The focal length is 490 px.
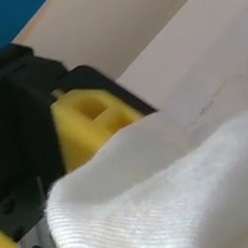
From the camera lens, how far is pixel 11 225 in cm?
18.7

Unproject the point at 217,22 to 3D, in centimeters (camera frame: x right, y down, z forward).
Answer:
(10.7, -11.6, 55.2)

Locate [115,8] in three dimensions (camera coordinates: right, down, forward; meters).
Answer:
(-0.012, -0.165, 0.691)

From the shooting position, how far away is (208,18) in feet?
1.874

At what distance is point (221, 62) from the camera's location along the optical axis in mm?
506

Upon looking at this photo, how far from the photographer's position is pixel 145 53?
644mm

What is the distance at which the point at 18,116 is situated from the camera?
0.176m

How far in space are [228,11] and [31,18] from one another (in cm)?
27.3

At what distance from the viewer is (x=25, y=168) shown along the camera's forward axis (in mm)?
187

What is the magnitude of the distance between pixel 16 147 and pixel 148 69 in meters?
0.448

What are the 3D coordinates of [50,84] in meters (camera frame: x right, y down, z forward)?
(-0.025, -0.014, 0.168)

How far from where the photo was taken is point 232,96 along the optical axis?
46.3 cm

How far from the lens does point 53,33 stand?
2.241 feet

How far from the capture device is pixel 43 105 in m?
0.163
